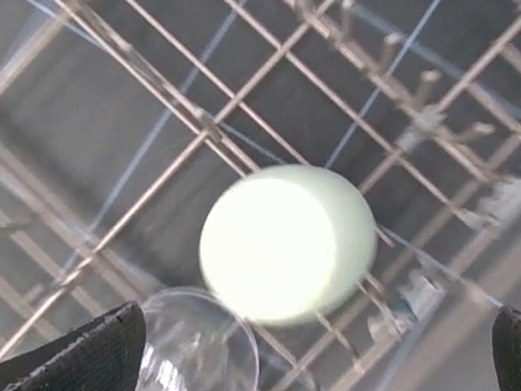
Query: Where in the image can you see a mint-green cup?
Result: (284, 242)
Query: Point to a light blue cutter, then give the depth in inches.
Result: not visible
